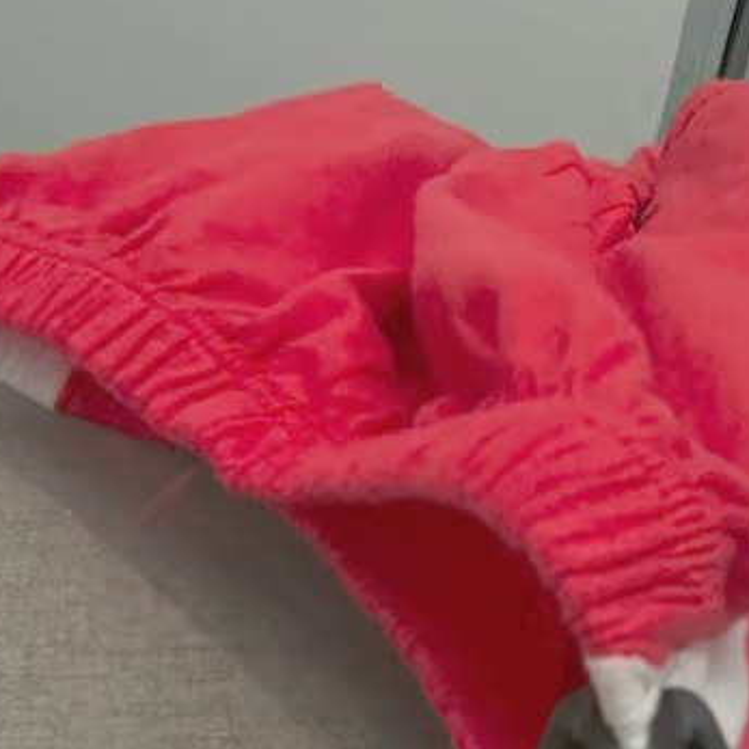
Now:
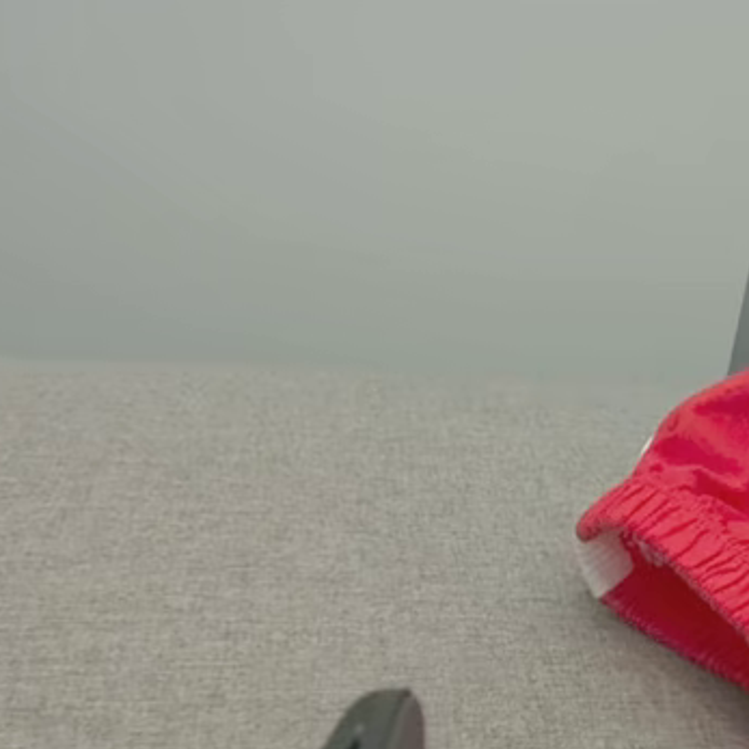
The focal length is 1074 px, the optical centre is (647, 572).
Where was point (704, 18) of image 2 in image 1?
out of view
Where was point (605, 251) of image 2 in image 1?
[510, 72]
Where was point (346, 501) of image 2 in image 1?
hidden
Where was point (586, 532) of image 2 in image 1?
moved
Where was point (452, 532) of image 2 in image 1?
hidden
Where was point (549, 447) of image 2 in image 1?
hidden
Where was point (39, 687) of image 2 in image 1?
out of view
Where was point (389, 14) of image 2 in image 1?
out of view
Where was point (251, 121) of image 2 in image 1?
out of view
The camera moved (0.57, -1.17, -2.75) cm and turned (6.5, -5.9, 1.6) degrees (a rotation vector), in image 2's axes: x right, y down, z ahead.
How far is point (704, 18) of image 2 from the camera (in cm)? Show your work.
Match in image 1: out of view, so can't triangulate
Depth by eye ≈ 57.2 cm
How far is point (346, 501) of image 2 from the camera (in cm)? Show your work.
Match in image 1: hidden, so can't triangulate
Depth by eye ≈ 30.1 cm
